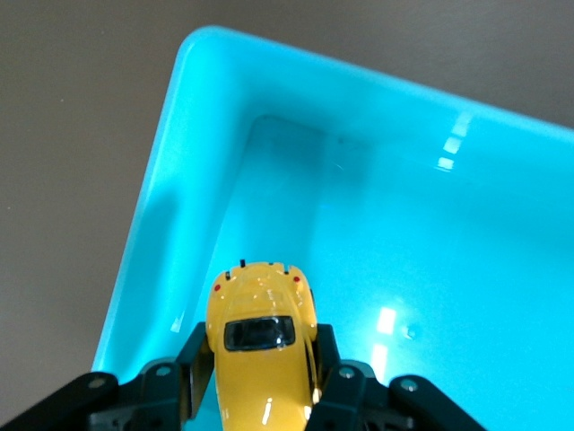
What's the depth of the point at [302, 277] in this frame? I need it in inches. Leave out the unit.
6.0
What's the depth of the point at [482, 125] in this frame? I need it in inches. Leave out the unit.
5.4
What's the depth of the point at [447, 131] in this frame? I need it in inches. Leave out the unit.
6.3
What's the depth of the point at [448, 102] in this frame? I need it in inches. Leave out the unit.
5.1
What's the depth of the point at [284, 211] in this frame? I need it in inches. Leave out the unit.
9.5
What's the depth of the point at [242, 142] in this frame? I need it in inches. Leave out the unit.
9.4
